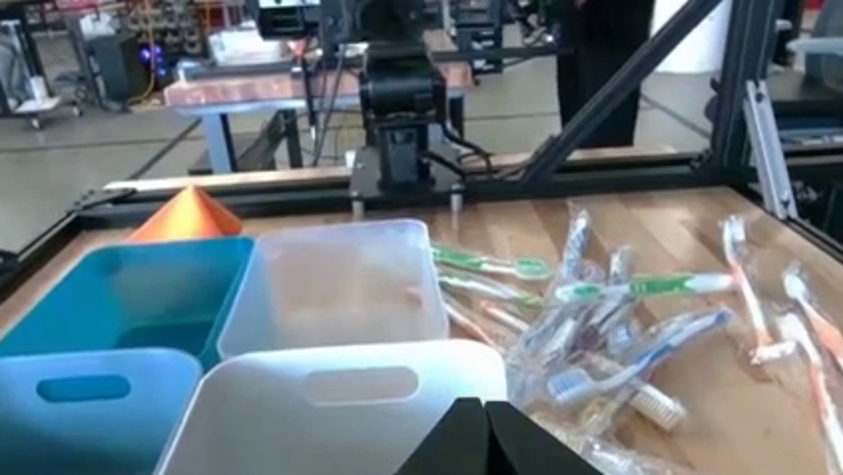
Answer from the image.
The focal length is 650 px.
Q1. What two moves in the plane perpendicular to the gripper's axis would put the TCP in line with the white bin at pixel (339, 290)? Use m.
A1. Go 0.082 metres to the left and 0.095 metres down.

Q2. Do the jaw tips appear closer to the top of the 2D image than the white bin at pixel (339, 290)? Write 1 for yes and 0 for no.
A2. 0.

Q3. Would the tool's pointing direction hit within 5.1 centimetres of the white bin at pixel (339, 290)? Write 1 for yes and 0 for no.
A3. 0

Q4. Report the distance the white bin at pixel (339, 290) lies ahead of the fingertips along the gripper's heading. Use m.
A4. Roughly 0.407 metres ahead of the tips.

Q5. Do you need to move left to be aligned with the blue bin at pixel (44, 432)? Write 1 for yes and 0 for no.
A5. 1

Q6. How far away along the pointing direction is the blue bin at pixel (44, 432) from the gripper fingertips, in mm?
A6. Approximately 201 millimetres.

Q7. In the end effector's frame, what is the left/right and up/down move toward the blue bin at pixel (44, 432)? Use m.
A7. The sideways and vertical offset from the gripper's axis to the blue bin at pixel (44, 432) is 0.211 metres to the left and 0.110 metres down.

